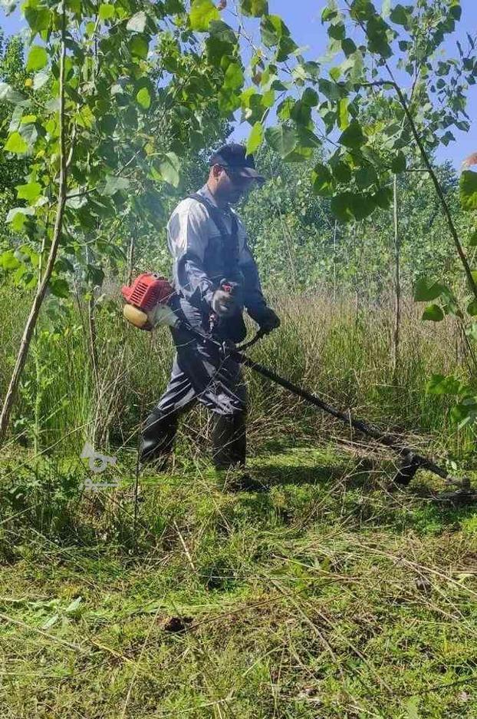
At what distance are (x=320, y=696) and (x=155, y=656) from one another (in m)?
0.53

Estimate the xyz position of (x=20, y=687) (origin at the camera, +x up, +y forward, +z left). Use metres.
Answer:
(-0.96, 2.17, 0.64)

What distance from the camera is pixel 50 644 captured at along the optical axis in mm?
2395

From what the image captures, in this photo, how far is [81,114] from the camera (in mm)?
2701

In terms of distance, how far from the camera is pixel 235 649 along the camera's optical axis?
7.62 feet

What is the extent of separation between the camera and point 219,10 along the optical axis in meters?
2.28

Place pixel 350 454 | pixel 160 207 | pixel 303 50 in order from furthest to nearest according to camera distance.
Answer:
1. pixel 350 454
2. pixel 160 207
3. pixel 303 50

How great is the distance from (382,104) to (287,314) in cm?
185

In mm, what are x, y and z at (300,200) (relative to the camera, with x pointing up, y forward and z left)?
(1804, 8375, -700)

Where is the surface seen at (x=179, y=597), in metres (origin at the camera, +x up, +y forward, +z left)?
(-0.89, 2.76, 0.22)

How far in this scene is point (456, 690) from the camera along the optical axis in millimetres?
2186

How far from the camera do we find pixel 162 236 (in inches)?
380

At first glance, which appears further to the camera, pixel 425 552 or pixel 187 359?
pixel 187 359

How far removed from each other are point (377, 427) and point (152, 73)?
2.84 metres

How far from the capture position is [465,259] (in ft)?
7.40

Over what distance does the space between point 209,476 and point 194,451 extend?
1.79 ft

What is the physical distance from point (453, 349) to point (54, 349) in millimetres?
2920

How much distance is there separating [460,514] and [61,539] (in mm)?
1979

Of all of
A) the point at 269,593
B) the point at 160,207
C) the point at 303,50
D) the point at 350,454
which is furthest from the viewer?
the point at 350,454

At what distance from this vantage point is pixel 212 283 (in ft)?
12.9

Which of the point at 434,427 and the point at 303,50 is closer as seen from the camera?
the point at 303,50

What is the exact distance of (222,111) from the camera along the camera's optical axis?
221cm
